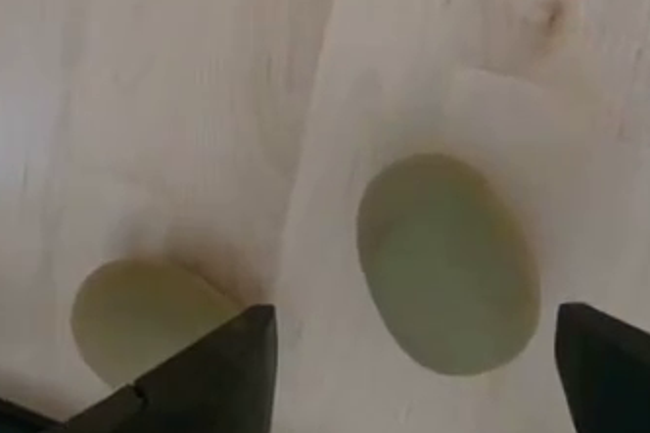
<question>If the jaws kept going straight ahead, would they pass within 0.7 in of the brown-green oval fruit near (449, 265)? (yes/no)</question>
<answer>No</answer>
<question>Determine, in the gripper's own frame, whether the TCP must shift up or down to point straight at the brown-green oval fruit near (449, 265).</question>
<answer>Down</answer>
